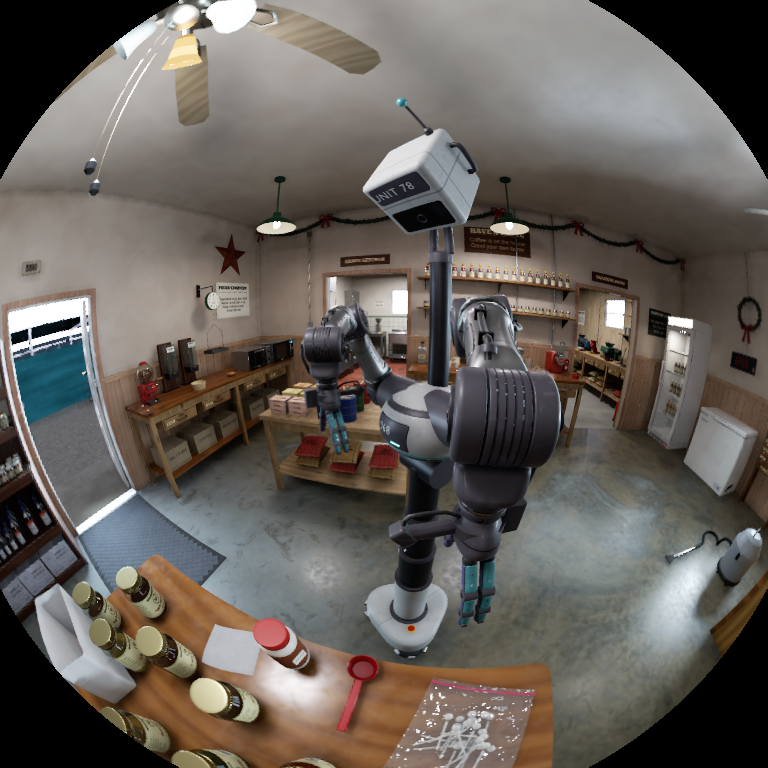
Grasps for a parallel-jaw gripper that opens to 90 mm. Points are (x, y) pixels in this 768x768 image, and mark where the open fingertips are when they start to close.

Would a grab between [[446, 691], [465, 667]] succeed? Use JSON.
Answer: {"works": false, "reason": "off_balance"}

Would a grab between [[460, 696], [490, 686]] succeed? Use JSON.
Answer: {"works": false, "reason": "slips"}

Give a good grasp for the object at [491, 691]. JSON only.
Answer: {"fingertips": [[471, 704], [479, 678]]}

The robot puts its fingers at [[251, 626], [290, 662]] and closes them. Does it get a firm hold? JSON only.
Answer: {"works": true}

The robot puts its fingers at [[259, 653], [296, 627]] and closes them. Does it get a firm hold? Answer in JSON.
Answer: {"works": true}

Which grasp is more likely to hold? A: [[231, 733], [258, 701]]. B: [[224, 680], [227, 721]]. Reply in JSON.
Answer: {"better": "B", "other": "misses"}

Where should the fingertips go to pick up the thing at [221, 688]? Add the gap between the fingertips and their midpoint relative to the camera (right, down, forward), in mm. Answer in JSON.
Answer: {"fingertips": [[214, 720], [222, 678]], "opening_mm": 81, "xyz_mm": [-231, 440, 107]}

